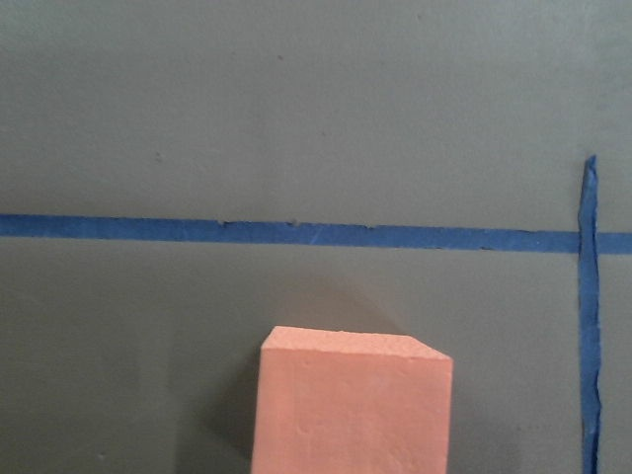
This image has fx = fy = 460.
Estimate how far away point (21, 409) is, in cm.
19.2
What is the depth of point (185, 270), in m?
0.201
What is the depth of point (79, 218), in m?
0.201
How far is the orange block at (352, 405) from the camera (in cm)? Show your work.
Physical size: about 5.8 cm
Endpoints: (258, 399), (449, 413)
Apparent size = sqrt((449 - 258)^2 + (413 - 399)^2) = 192 px
Depth = focal length * physical size / apparent size = 460 * 5.8 / 192 = 13.9 cm
